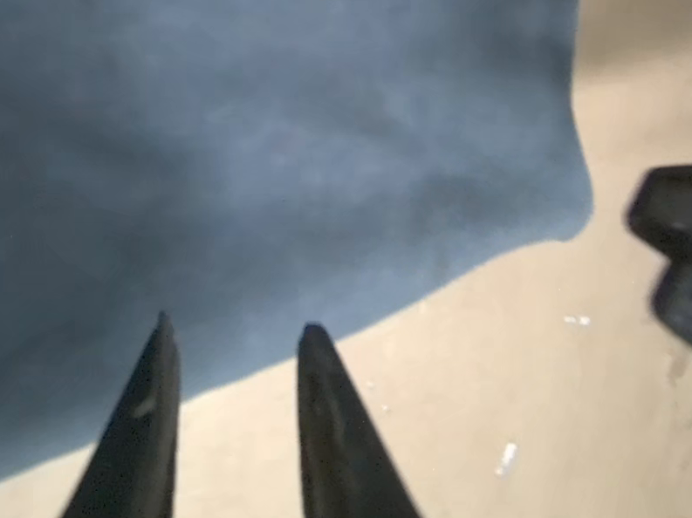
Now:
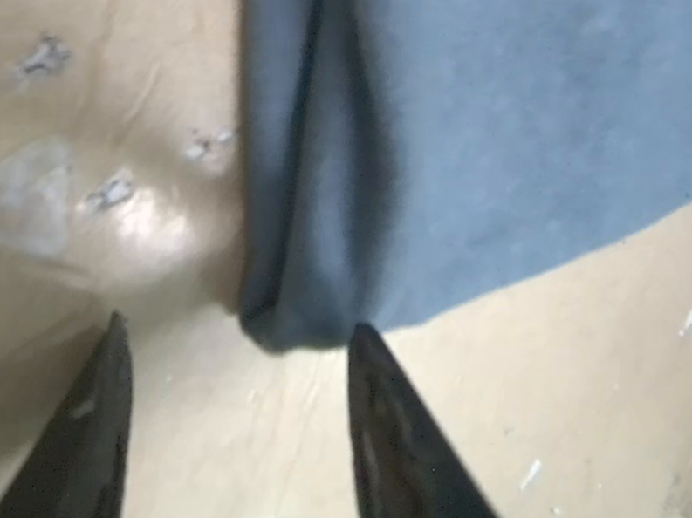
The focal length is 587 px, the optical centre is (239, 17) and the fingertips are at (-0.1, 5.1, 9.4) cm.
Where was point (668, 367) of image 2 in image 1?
[489, 510]
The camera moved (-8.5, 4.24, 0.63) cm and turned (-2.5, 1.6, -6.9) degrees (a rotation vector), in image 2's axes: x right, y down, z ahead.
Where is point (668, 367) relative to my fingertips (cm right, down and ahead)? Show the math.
Match in image 1: (489, 510)
Lens distortion: small
Corrected for the turn = (489, 510) rotated by (2.5, -1.6, 6.9) degrees = (405, 487)
Parallax in x = 405 - 668 = -263 px
Pixels from centre = 405 - 239 = 166 px
Depth = (focal length * move right - pixels from centre * move ahead) / parallax = (587 * (-8.5) - 166 * 0.63) / (-263) = (-4989.5 - 104.58) / (-263) = -5094.08 / (-263) = 19.4 cm
Right of the camera: about 14.3 cm
Down from the camera: about 10.9 cm
From the fingertips = (right, down, depth) - fingertips = (14.3, 10.9, 19.4) - (-0.1, 5.1, 9.4) = (14.4, 5.8, 10.0) cm
Between the fingers? no
